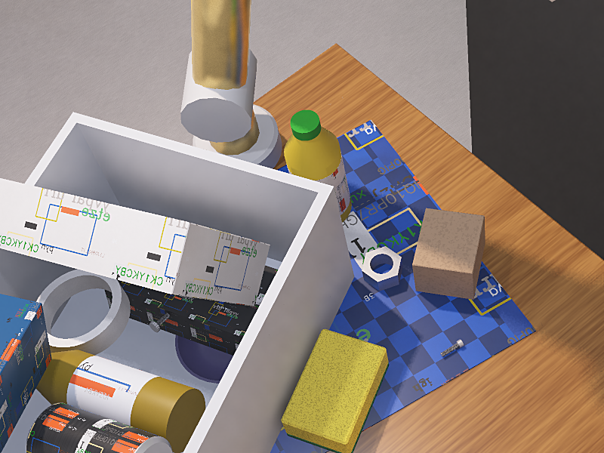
- Need to know if the nut at pixel (380, 259) is further from the camera than the surface at (151, 132).
A) Yes
B) No
- B)
- Need to know if the surface at (66, 90) is further from the camera than the bottle at pixel (317, 156).
A) Yes
B) No
- A)
- Need to know if the surface at (97, 318) is further from the camera than the surface at (281, 351).
A) Yes
B) No
- A)
